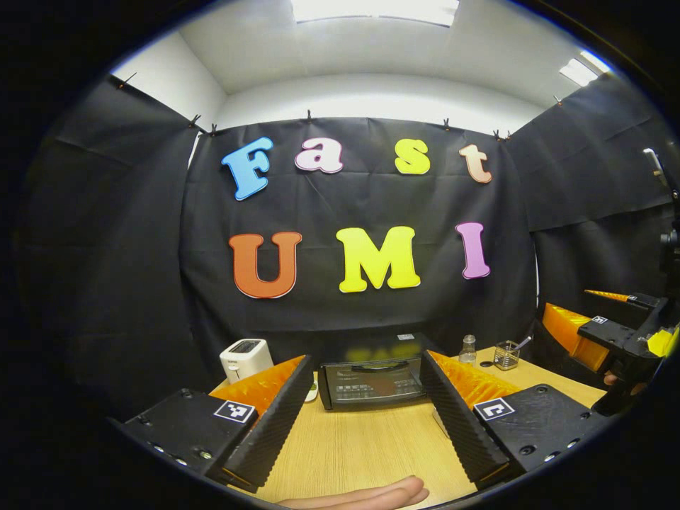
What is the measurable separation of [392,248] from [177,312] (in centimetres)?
94.2

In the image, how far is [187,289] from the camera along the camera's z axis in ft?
2.60

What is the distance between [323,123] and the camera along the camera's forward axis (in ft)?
3.21

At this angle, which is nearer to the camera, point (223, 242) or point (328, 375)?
point (328, 375)

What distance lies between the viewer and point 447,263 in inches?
34.95

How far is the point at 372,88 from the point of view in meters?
1.15

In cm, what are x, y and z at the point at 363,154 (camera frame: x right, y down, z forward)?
(10.0, -54.1, 97.5)

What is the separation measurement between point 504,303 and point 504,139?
114.5 centimetres

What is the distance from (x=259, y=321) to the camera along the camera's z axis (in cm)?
82.7

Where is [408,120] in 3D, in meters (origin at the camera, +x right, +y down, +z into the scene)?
(0.370, -0.906, 1.062)

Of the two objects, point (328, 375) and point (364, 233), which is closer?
point (328, 375)

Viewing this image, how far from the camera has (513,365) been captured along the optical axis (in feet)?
1.67

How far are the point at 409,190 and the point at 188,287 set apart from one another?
3.568ft

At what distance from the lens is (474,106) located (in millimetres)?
1054

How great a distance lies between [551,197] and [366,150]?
0.98m

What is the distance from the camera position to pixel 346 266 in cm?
89.1

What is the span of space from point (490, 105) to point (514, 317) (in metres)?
1.67

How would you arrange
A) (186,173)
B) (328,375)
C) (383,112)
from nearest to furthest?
(328,375) → (186,173) → (383,112)

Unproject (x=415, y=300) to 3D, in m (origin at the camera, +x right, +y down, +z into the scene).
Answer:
(0.303, 0.212, 0.863)

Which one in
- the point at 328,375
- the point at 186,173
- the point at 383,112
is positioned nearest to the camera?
the point at 328,375

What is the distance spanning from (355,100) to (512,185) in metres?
1.10

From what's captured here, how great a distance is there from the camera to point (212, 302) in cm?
81.0

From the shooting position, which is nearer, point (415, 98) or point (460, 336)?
point (460, 336)
